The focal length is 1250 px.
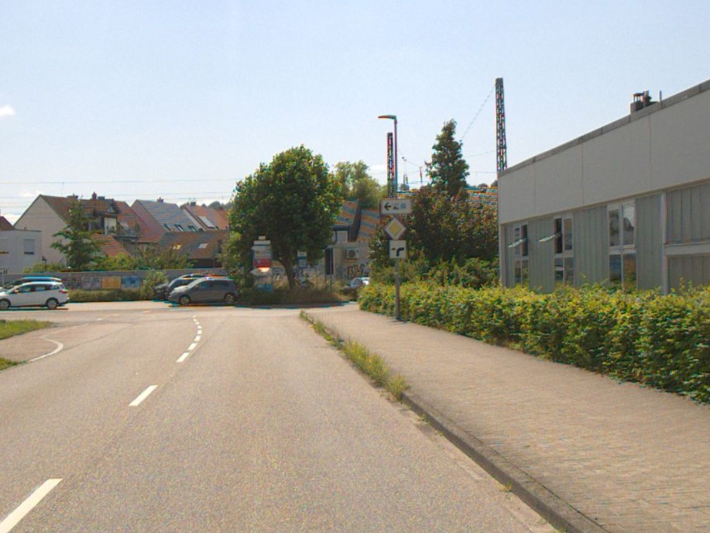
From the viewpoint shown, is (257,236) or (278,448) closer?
(278,448)

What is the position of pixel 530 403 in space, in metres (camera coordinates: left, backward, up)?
(-1.97, -14.18, -1.46)

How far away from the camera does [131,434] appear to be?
12.7 metres

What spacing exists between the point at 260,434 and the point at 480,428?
2.24 m

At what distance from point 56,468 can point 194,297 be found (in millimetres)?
62410

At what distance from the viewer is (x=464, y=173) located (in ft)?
203

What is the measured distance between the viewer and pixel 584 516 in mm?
7791

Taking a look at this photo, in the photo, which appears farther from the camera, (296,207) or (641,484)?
(296,207)

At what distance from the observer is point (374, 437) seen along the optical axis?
41.8ft

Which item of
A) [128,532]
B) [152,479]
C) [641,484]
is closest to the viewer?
[128,532]

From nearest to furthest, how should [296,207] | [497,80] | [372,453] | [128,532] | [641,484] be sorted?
1. [128,532]
2. [641,484]
3. [372,453]
4. [296,207]
5. [497,80]

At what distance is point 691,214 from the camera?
22185 millimetres

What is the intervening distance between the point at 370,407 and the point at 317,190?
59.8 m

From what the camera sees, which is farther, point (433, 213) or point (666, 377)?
point (433, 213)

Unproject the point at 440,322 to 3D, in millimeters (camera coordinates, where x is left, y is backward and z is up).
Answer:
(-2289, -33725, -1438)

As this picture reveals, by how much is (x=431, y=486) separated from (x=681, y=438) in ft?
8.33

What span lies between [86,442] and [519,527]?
5405 millimetres

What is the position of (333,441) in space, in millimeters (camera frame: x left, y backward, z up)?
(221, -12399, -1653)

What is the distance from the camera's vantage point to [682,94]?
22.2 meters

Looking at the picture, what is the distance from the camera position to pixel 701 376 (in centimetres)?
1387

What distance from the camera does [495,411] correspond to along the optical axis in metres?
13.6

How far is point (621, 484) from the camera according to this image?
8849 mm

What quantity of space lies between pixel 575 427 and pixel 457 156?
5050 centimetres
